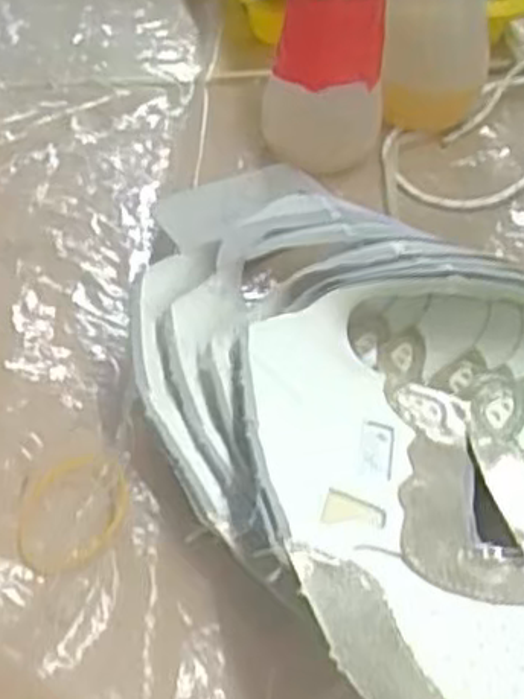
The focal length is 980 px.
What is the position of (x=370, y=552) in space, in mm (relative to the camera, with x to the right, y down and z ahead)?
(35, 64, 319)

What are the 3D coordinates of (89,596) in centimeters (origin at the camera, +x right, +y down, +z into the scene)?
(-5.9, 8.4, 34.4)

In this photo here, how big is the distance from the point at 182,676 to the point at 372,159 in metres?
0.303

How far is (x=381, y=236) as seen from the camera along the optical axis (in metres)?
0.428

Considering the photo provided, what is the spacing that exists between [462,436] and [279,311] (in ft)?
0.294

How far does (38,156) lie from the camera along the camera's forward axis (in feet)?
1.701

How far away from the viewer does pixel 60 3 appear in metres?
0.610

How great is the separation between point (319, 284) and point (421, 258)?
0.150 ft

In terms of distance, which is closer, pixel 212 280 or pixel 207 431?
pixel 207 431

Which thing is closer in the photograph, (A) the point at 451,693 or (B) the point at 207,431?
(A) the point at 451,693

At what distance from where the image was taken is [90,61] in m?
0.582

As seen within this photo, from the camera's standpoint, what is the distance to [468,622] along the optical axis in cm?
30.9

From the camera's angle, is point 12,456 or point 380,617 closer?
point 380,617

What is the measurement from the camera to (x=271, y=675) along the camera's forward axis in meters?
0.333

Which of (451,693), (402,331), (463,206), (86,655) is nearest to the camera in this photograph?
(451,693)

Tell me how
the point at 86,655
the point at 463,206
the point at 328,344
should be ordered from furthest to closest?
the point at 463,206 > the point at 328,344 > the point at 86,655

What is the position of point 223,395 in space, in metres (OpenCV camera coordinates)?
(-0.015, 0.017, 0.378)

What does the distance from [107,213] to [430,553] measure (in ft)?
0.829

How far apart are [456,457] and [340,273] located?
0.095m

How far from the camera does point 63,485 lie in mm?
381

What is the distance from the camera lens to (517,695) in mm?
290

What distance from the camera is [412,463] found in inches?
14.20

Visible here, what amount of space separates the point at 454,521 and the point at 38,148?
0.308 m
